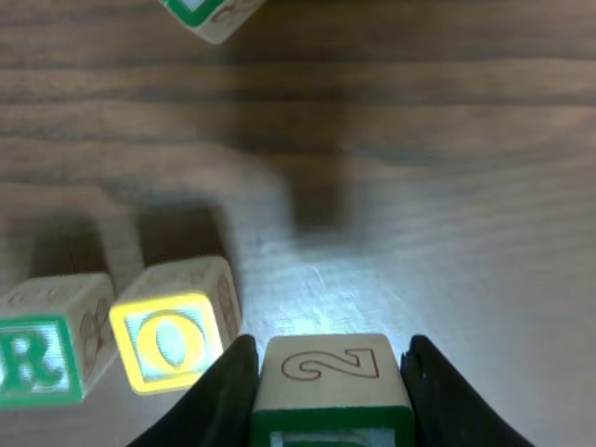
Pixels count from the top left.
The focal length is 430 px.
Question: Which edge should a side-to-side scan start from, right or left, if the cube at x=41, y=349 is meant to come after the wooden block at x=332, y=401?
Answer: right

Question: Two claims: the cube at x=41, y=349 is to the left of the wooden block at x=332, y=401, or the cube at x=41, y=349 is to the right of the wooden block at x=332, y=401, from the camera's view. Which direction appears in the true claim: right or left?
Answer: left

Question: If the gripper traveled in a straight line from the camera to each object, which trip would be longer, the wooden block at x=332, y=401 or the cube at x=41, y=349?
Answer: the cube

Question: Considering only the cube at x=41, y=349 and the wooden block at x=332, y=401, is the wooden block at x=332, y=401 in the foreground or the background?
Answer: the foreground

